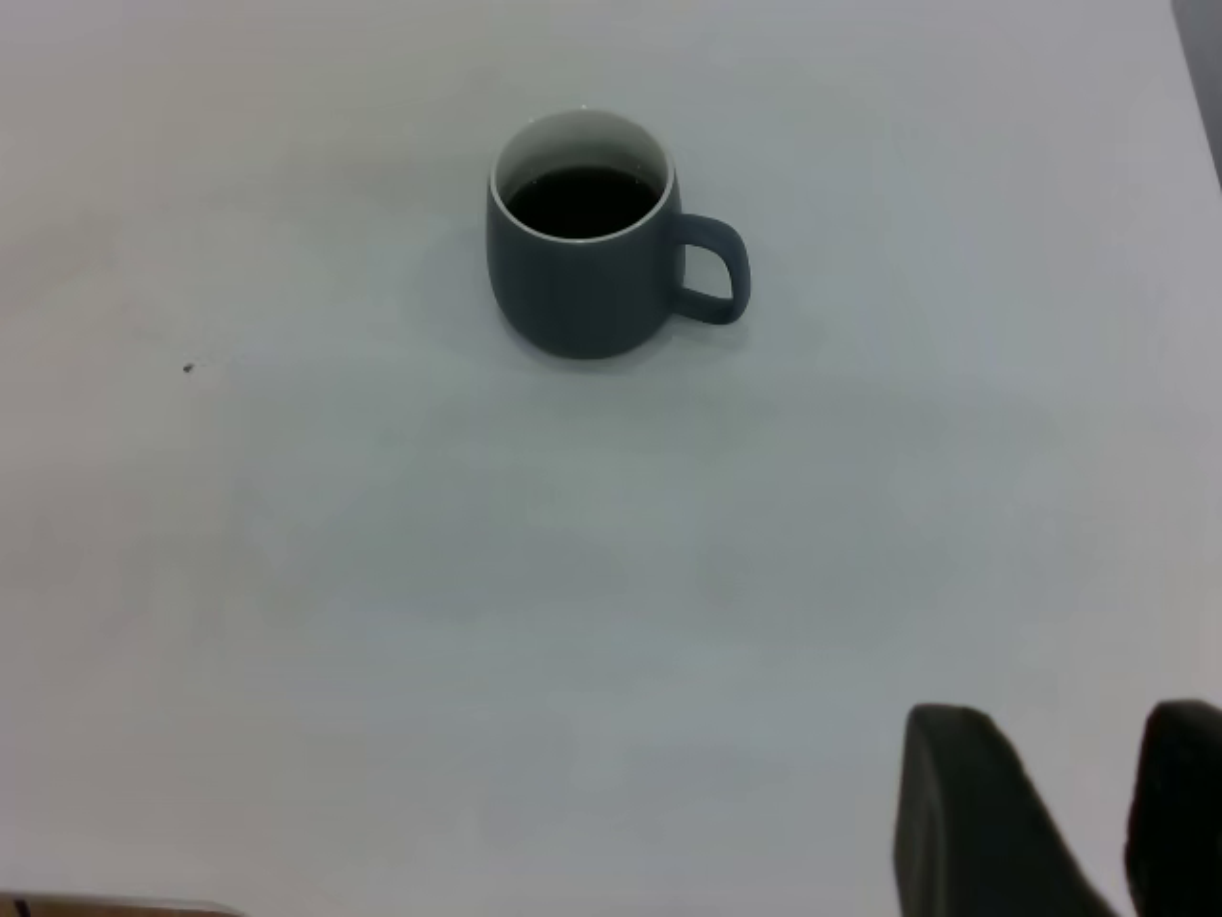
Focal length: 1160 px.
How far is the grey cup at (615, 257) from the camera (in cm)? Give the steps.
Physical span ≈ 11.3 cm
Edges: (574, 111), (640, 344)
Span in pixels = sqrt((640 - 574)^2 + (344 - 111)^2) = 242 px
Depth = focal length * physical span / span in pixels = 1160 * 11.3 / 242 = 54.2 cm
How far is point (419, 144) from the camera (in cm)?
64.2
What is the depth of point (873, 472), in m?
0.55
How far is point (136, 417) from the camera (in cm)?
55.3
